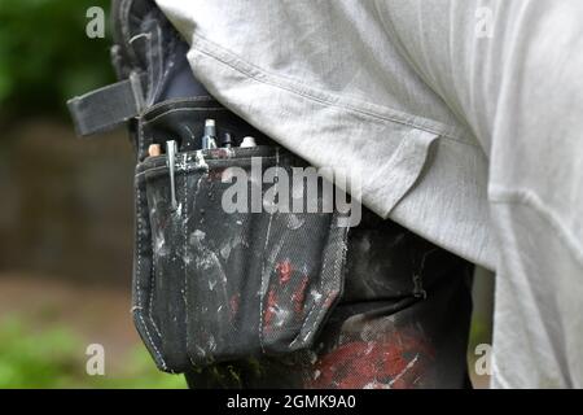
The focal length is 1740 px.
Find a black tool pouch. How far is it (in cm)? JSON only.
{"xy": [229, 252], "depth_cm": 150.4}
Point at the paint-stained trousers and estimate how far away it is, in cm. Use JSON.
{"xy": [376, 323], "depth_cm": 153.1}
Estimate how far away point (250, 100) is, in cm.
148.1
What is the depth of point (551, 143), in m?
1.275
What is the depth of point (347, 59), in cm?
147.3
